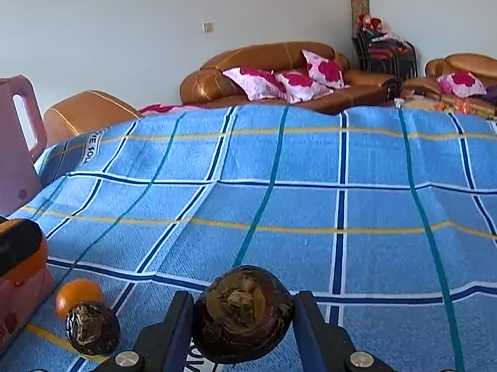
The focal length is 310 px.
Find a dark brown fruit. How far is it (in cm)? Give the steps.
Pixel: (244, 314)
Endpoints: (208, 287), (274, 348)
Span in the image = √((274 - 208)² + (348 - 287)²) = 90 px
Real span ≈ 3.4 cm
Distance = focal length · real span / span in the image = 310 · 3.4 / 90 = 11.7 cm
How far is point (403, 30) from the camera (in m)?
3.09
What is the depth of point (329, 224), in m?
0.27
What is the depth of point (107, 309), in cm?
18.0
